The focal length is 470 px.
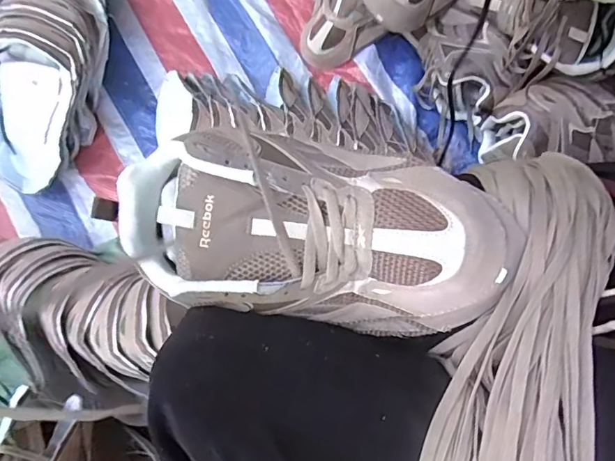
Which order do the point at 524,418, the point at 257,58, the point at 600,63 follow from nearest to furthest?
1. the point at 524,418
2. the point at 600,63
3. the point at 257,58

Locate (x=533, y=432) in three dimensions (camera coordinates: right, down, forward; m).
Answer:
(0.138, 0.123, 0.285)

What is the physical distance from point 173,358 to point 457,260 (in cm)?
19.1

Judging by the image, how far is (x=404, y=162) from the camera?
1.080ft

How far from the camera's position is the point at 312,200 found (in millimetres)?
301

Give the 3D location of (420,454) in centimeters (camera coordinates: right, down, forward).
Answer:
(6.9, 13.7, 28.8)

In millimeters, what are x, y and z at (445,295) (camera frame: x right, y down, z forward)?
(90, 42, 305)

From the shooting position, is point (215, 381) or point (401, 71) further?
point (401, 71)

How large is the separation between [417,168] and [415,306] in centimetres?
9.5

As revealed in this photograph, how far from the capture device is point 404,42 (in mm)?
848

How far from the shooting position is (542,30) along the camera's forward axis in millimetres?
607

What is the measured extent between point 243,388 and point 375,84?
27.61 inches

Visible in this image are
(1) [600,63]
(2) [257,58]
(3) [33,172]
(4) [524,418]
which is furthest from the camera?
(2) [257,58]

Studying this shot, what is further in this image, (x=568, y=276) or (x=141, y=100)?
(x=141, y=100)

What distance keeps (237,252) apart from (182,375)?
0.09 m

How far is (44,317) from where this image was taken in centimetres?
64.6

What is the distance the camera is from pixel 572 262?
0.30 metres

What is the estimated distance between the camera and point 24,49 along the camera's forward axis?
766 millimetres

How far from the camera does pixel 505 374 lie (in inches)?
11.63

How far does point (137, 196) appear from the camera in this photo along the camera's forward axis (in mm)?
331

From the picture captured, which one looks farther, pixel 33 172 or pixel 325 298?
pixel 33 172

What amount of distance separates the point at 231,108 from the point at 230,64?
234mm

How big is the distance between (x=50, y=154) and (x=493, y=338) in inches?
30.52
